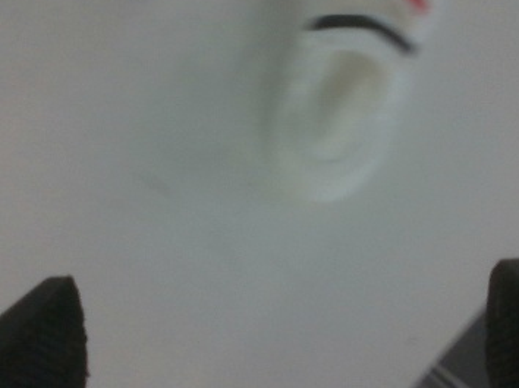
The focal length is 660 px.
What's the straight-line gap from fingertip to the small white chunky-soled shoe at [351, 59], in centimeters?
14.6 centimeters.
